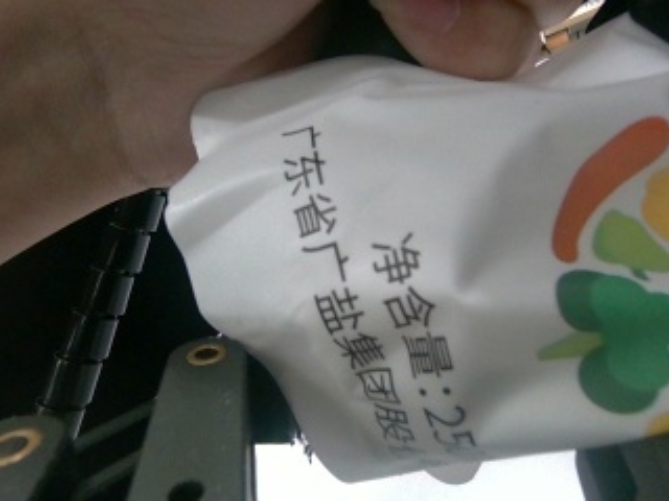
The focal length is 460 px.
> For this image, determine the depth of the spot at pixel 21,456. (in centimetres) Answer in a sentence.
It's about 6.1 cm away.
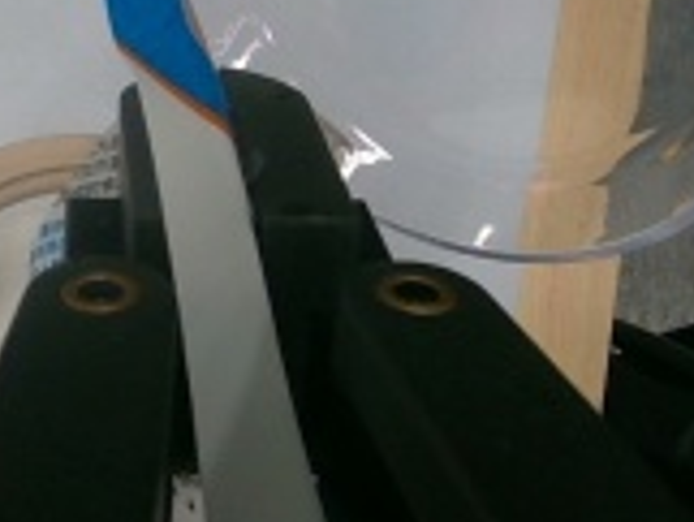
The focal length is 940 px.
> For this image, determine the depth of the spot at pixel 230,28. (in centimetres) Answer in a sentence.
It's about 12.9 cm away.
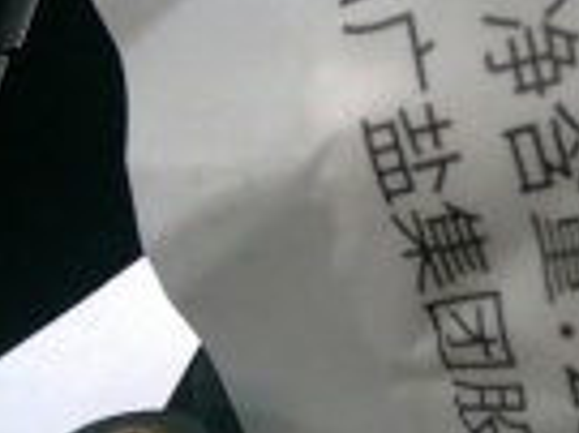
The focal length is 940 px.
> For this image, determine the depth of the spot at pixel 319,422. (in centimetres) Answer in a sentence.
It's about 7.1 cm away.
